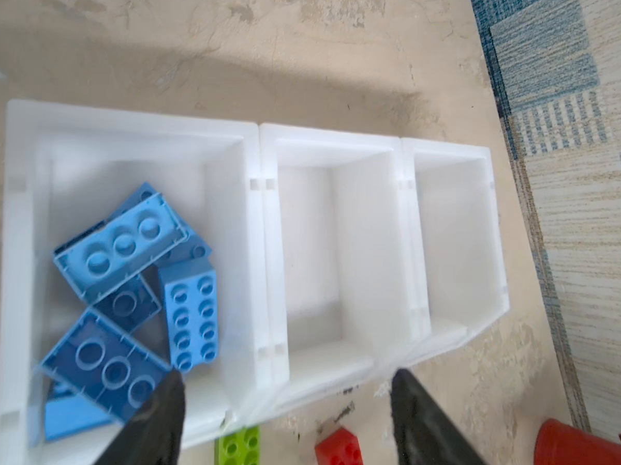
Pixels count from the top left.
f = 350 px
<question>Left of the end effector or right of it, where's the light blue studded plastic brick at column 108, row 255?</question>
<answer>Left.</answer>
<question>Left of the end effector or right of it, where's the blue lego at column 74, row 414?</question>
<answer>Left.</answer>
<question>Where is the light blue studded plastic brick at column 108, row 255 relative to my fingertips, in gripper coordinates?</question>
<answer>Left by 9.9 cm / down by 3.4 cm / forward by 9.9 cm.</answer>
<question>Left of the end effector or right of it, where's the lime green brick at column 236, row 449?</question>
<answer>Left.</answer>
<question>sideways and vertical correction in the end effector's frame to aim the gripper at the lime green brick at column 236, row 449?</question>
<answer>Left by 3.4 cm / down by 17.7 cm.</answer>
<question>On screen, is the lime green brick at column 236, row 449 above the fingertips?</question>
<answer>No.</answer>
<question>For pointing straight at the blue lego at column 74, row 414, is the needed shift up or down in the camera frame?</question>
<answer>Down.</answer>
